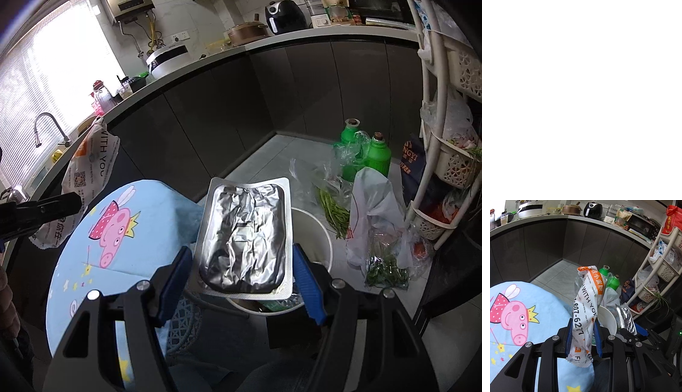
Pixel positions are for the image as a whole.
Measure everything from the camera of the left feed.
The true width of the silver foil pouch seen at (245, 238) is 6.5 cm.
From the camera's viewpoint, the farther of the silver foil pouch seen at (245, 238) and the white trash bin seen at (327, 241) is the white trash bin.
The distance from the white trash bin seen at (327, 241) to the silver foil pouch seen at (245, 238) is 20.3 cm.
